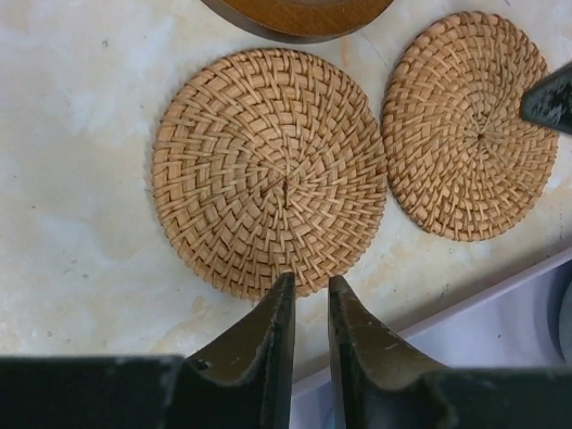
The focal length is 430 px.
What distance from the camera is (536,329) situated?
0.23 meters

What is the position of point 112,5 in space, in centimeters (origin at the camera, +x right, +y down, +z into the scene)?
(-5.8, -7.0, 14.7)

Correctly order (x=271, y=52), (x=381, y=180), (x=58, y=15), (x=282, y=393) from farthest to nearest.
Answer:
(x=381, y=180), (x=271, y=52), (x=58, y=15), (x=282, y=393)

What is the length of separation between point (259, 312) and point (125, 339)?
0.08 m

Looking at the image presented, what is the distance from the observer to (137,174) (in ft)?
0.51

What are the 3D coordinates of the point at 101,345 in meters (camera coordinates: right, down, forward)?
(-0.068, 0.048, 0.157)

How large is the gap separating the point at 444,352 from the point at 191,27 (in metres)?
0.19

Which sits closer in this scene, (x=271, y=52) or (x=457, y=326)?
(x=271, y=52)

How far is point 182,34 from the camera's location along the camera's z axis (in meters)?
0.15

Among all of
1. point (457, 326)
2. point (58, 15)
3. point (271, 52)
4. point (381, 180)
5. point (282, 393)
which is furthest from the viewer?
point (457, 326)

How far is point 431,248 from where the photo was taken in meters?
0.20

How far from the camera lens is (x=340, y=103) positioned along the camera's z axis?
0.571ft

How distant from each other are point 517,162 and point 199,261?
163 mm

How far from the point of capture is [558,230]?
0.23m

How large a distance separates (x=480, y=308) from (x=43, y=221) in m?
0.20

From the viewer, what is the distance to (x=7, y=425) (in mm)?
32

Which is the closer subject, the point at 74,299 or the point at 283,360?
the point at 283,360

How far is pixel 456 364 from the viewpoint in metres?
0.21

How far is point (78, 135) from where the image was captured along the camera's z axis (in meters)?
0.15

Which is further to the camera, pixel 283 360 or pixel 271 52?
pixel 271 52

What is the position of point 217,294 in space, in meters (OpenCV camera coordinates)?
(-0.027, 0.032, 0.169)

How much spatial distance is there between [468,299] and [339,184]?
0.09m

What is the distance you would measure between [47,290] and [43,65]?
75 mm
